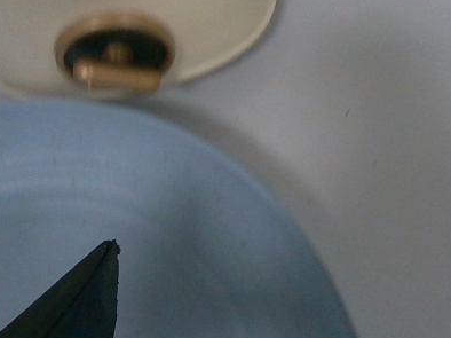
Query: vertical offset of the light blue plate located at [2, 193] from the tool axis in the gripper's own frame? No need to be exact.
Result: Down 35 mm.
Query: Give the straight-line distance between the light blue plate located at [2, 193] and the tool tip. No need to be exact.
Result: 127 mm.
